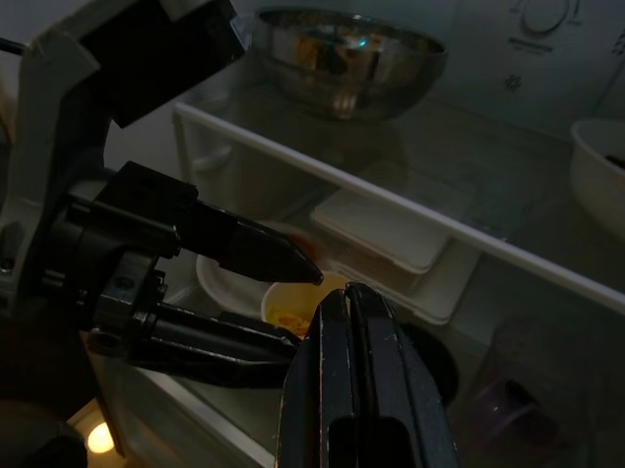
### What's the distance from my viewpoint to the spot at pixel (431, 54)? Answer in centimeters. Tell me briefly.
30.6 centimetres from the camera.

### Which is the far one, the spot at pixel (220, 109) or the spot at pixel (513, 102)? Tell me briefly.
The spot at pixel (513, 102) is more distant.

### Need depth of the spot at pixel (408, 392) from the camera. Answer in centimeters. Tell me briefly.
7.0 centimetres, roughly.

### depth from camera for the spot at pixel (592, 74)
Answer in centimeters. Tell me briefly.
It's about 38.4 centimetres away.

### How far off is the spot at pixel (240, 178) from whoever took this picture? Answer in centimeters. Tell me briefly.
It's 43.3 centimetres away.

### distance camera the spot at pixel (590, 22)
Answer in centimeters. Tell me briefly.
It's roughly 36.6 centimetres from the lens.

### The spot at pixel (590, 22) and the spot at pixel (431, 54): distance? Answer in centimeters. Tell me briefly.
Roughly 18.6 centimetres.

